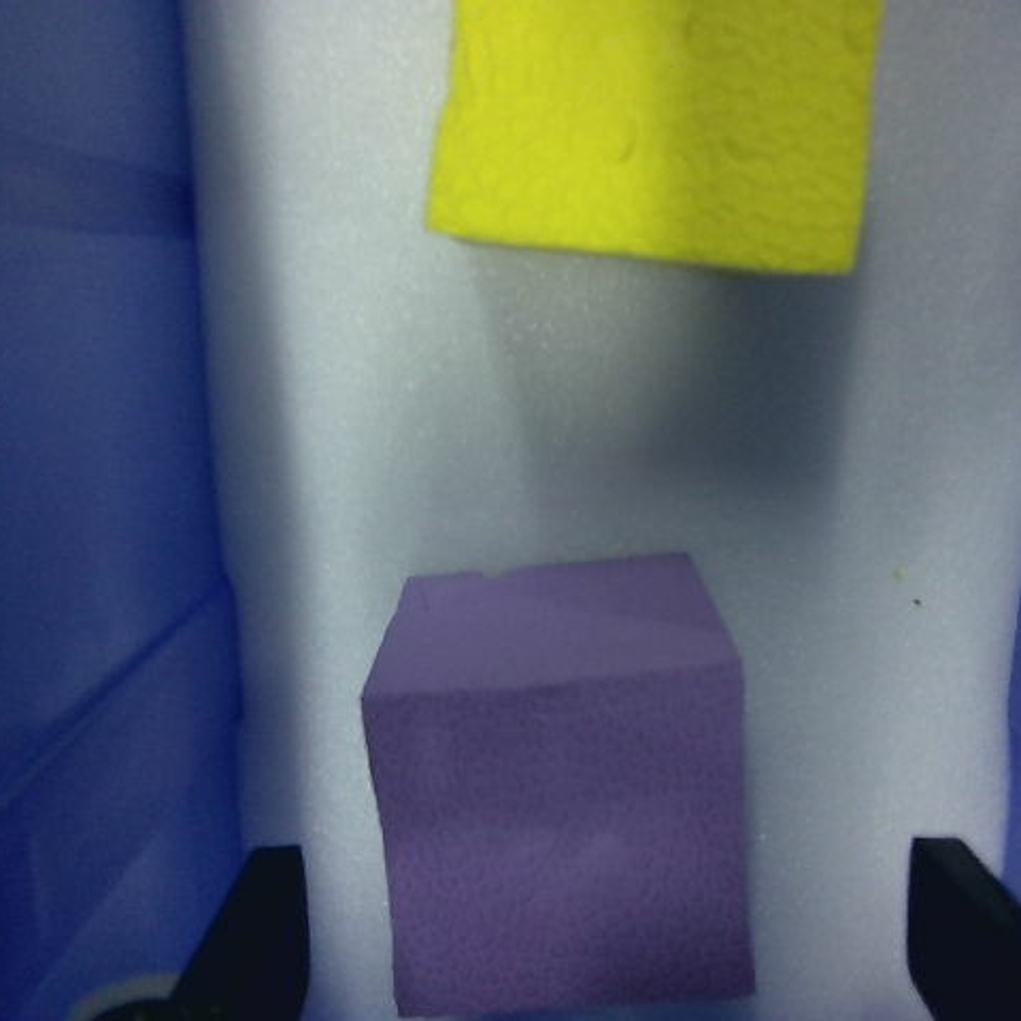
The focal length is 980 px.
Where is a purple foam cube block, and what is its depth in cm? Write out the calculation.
Position in the image: (562, 807)
Opposite edges: (376, 805), (745, 773)
Span in pixels = √((745 − 376)² + (805 − 773)²) = 370 px
Physical span ≈ 5.7 cm
Distance from the camera = focal length × physical span / span in pixels = 980 × 5.7 / 370 = 15.1 cm
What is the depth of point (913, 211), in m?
0.19
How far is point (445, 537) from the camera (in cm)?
20.2
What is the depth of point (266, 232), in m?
0.19
